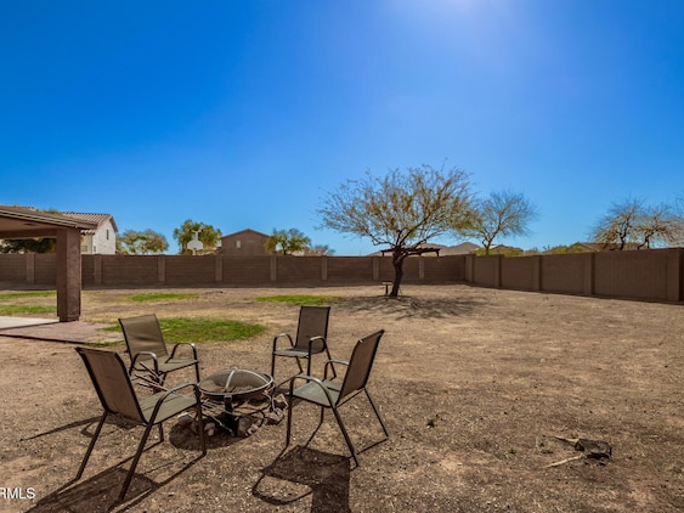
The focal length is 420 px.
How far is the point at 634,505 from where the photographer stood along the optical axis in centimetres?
260

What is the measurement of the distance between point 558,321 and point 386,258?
18.0 m

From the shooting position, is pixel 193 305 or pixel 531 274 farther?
pixel 531 274

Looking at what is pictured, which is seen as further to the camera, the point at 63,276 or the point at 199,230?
the point at 199,230

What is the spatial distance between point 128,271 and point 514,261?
74.6ft

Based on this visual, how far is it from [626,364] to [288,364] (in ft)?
16.1

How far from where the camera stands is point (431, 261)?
95.4ft

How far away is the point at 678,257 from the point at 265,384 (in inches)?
633

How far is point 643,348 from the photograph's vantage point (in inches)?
283

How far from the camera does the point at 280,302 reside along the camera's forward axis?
1572 centimetres

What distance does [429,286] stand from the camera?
25.4 meters

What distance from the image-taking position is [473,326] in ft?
32.4

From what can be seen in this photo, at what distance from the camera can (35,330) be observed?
8604 mm

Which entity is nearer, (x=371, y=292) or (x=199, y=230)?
(x=371, y=292)

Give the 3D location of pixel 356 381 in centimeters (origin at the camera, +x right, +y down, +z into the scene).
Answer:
(12, 100, 334)

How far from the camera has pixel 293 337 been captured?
825cm

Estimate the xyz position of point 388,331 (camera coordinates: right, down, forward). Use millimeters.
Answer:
(1018, 1653, 9211)

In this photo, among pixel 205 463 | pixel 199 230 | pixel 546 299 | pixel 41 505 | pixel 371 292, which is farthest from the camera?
pixel 199 230

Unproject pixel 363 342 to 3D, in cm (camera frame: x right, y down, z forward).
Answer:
(17, 65, 316)

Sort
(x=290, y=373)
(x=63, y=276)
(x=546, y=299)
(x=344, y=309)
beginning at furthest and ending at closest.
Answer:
(x=546, y=299) > (x=344, y=309) > (x=63, y=276) > (x=290, y=373)

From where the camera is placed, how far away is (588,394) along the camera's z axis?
471 centimetres

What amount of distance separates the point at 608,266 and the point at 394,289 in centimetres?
851

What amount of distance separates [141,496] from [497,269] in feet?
77.8
